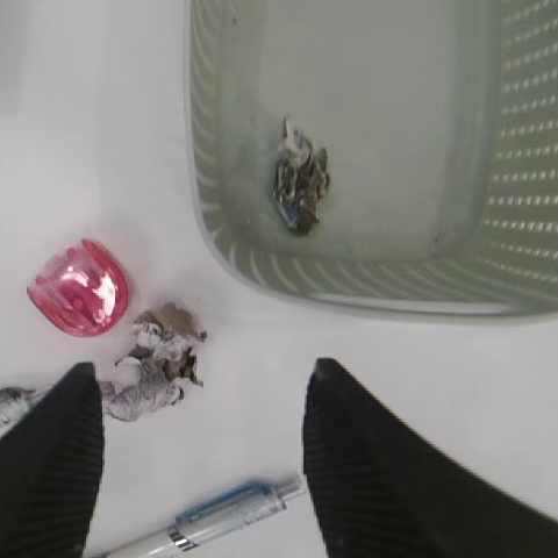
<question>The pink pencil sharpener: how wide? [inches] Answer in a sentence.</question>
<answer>The pink pencil sharpener measures 1.6 in across.</answer>
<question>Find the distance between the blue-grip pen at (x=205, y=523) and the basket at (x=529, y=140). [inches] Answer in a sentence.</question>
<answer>The real-world distance between the blue-grip pen and the basket is approximately 8.6 in.</answer>
